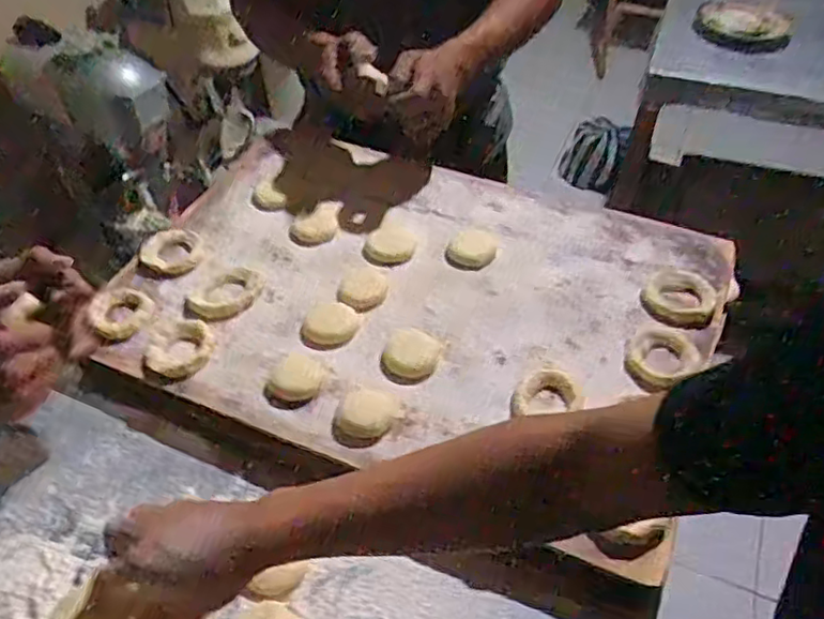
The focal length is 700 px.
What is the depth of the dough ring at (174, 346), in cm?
68.7
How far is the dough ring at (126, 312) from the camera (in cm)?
70.7
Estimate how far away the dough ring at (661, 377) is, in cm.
67.2
